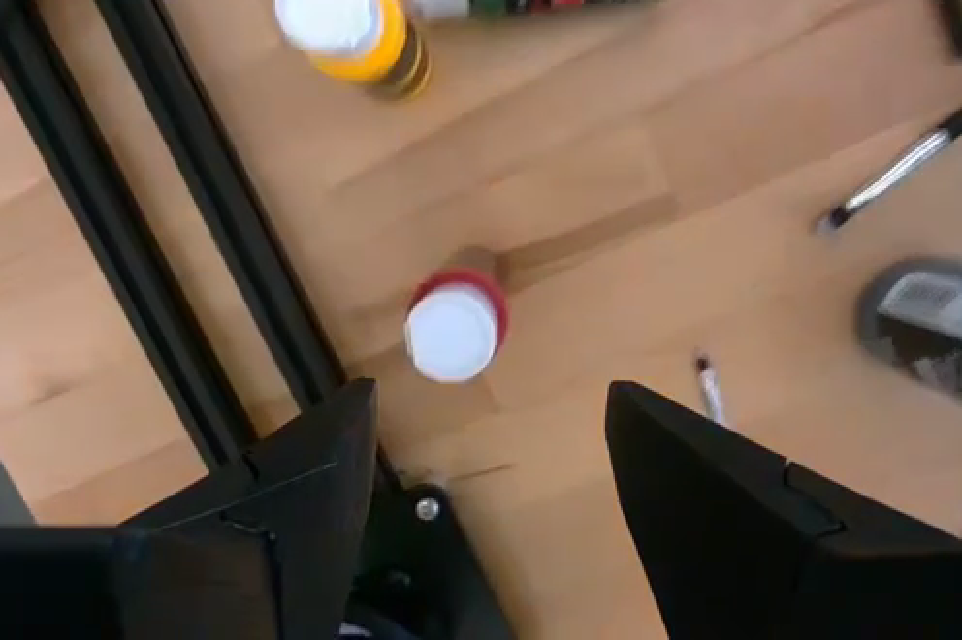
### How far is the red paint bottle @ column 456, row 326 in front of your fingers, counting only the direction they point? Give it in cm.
7.2

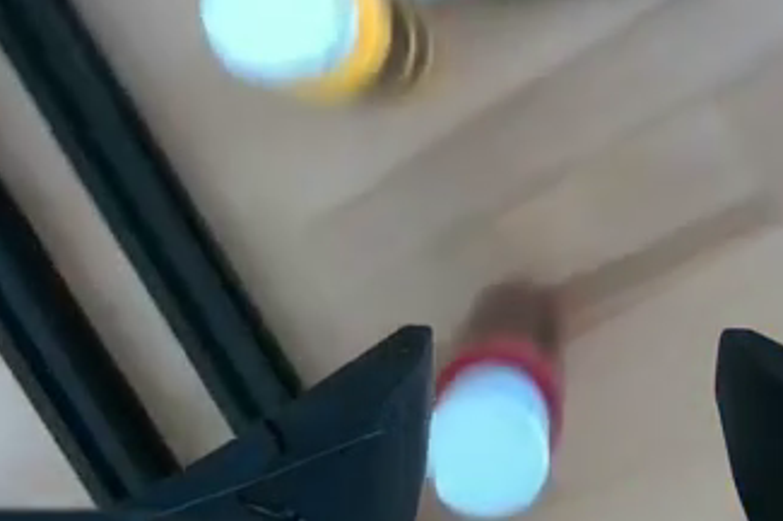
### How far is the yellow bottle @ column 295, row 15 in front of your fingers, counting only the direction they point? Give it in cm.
6.5

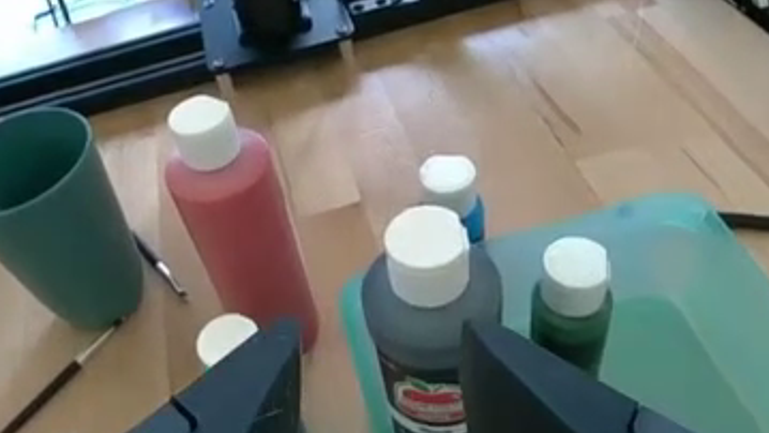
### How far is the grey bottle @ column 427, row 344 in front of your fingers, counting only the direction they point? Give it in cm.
10.9

